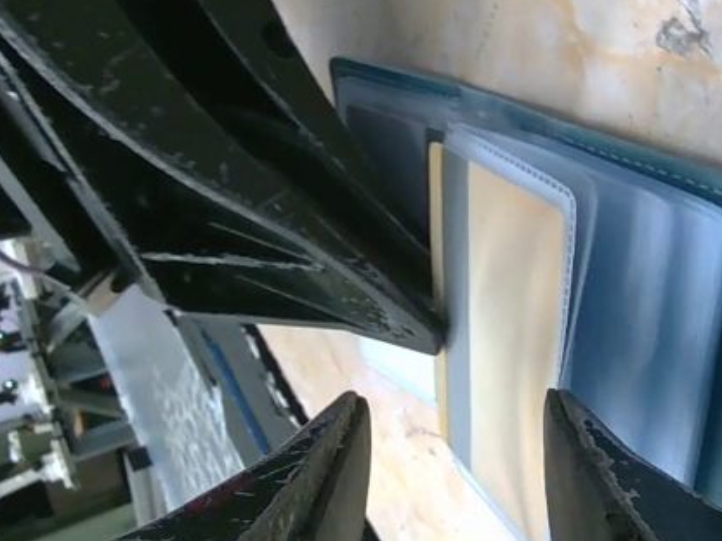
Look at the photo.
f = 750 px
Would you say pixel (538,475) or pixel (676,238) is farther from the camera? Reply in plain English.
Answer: Seen from the camera, of pixel (538,475) and pixel (676,238) the further one is pixel (538,475).
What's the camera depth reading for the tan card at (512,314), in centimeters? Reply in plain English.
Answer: Along the camera's viewing axis, the tan card at (512,314) is 16.5 cm out.
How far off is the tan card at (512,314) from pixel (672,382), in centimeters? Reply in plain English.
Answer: Straight-line distance, pixel (672,382) to the tan card at (512,314): 4.2 cm.
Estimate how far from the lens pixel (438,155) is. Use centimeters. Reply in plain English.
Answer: Seen from the camera, pixel (438,155) lies at a depth of 17.3 cm.
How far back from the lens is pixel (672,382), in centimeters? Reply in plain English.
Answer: Pixel (672,382) is at a depth of 13.3 cm.
